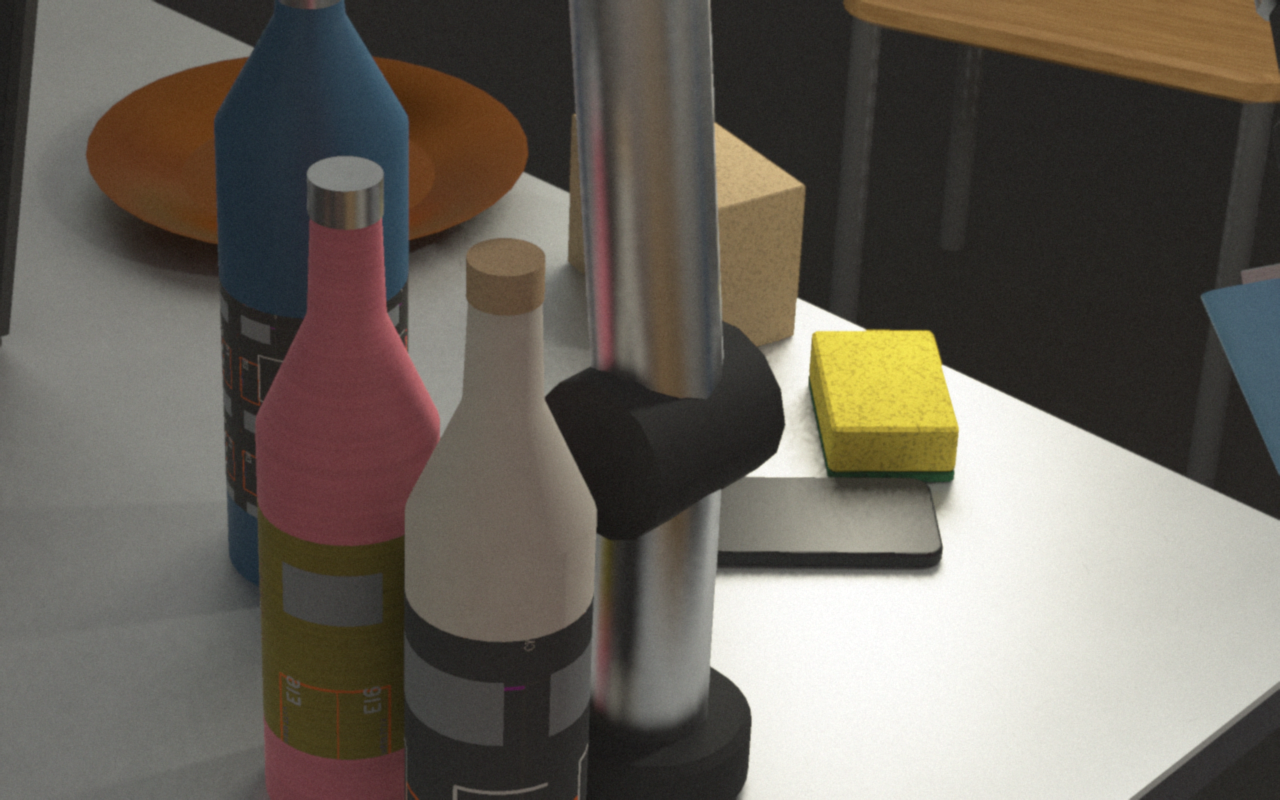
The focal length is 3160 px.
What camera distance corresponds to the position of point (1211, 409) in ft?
10.000

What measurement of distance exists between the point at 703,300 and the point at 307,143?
22.4cm

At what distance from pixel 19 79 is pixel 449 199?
0.992ft

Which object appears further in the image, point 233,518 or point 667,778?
point 233,518

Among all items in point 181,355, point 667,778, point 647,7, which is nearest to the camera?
point 647,7

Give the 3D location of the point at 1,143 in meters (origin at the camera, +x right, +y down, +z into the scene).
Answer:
(-0.335, -0.135, 1.661)

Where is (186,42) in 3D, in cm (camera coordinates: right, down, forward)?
(-29.3, -23.1, 204.5)

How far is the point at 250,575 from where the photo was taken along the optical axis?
1527 mm

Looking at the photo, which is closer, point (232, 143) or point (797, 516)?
point (232, 143)

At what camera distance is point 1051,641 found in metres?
1.513

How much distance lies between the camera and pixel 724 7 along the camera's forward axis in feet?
13.321

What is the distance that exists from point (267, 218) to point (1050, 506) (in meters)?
0.446

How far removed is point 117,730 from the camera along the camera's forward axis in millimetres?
1425

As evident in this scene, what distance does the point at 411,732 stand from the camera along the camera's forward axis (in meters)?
1.289

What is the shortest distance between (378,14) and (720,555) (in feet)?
8.331

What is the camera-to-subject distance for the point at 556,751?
127.9 cm

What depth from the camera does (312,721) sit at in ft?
4.402

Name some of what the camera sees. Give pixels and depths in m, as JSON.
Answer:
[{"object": "phone", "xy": [828, 522], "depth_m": 1.578}, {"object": "sponge", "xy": [882, 405], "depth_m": 1.629}]
